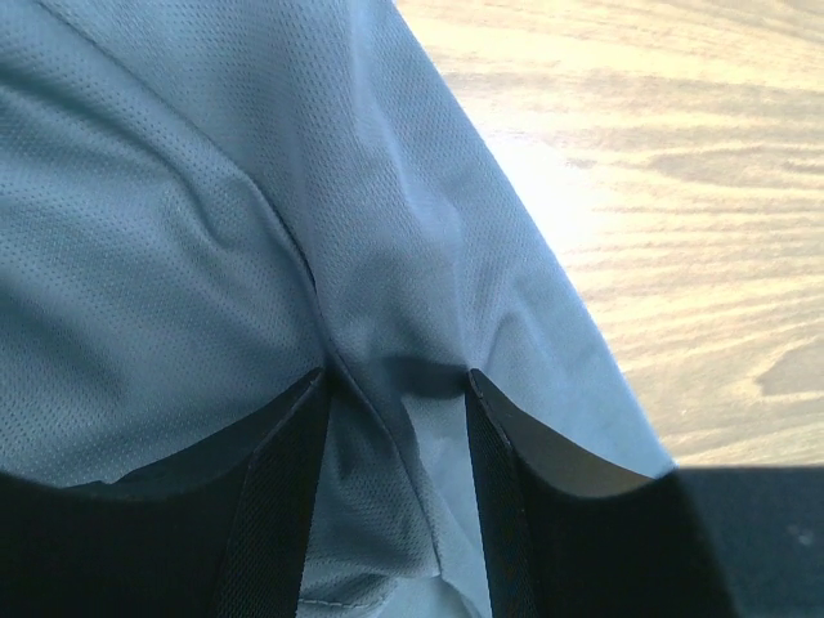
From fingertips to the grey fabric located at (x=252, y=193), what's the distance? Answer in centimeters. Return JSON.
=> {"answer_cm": 6.4}
